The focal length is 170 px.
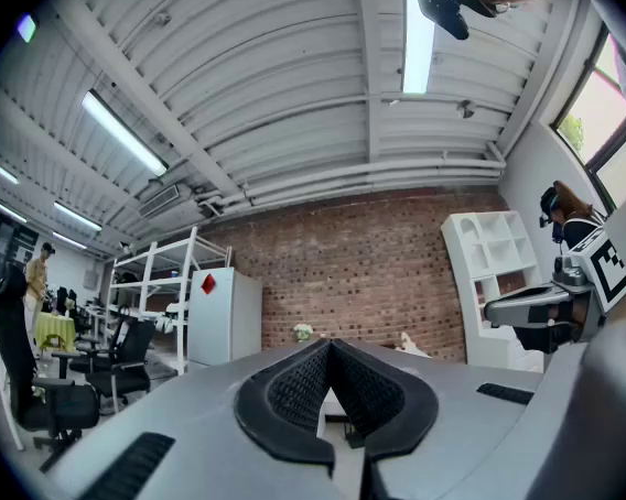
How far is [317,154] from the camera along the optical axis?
1897 mm

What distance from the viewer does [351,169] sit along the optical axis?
163.2cm

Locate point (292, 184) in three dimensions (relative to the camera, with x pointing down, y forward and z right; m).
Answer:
(-0.738, 1.817, -0.234)

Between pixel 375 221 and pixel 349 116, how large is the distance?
1178 mm

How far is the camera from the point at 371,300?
5.067 feet

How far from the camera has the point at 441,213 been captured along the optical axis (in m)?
1.646

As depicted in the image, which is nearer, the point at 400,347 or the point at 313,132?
the point at 400,347

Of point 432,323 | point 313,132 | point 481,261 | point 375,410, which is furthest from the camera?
point 313,132

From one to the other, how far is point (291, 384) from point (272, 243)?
2.079 metres

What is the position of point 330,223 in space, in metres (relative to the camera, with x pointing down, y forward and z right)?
(-0.326, 1.976, 0.203)

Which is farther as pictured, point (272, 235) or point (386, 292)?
point (272, 235)

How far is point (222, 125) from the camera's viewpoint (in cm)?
145.3

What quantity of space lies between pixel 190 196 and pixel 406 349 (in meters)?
3.164

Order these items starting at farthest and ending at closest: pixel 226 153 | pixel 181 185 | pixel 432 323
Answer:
pixel 181 185
pixel 226 153
pixel 432 323

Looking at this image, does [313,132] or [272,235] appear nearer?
[313,132]

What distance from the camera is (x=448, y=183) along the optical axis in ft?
5.737

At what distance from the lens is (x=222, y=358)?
110.3 centimetres

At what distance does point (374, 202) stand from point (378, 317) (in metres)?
1.340

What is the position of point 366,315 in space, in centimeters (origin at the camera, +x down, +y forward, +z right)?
(64.3, 150.5, 51.8)

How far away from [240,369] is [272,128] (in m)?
2.050

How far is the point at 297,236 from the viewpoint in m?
2.030

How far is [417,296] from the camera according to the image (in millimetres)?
1429

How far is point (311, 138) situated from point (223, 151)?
1061mm
